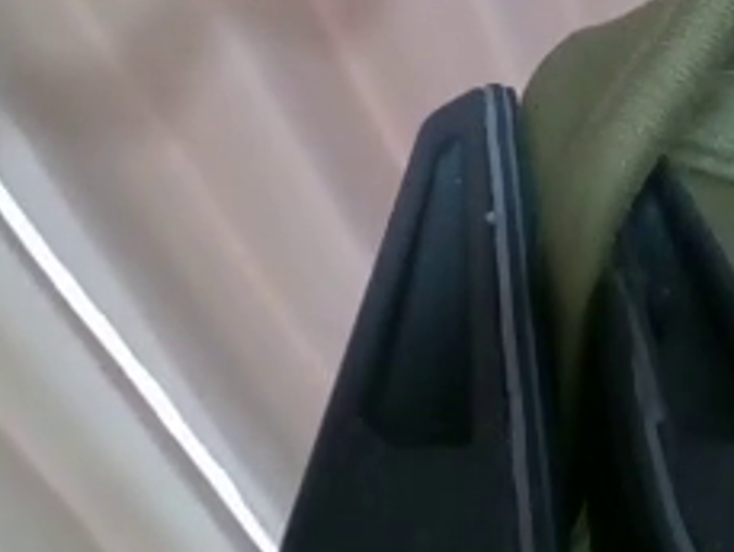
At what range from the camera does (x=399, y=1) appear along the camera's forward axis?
2.316 ft

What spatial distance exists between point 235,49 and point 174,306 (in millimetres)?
199

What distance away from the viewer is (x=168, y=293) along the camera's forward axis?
0.773 m

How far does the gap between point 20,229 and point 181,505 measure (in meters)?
0.280

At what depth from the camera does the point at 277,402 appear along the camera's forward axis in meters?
0.851

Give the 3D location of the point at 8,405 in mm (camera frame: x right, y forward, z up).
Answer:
(-254, 779, -91)

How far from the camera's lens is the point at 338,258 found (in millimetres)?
804

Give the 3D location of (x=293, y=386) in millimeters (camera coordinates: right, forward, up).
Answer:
(-56, 849, -86)

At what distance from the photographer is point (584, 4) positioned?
2.452ft

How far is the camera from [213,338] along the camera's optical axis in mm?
804

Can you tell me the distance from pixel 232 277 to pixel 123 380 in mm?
112

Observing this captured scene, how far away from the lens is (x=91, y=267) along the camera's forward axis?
0.745 meters

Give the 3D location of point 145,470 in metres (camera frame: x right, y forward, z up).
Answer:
(-0.169, 0.847, -0.149)

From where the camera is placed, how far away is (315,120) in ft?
2.412

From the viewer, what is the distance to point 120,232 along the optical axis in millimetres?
737
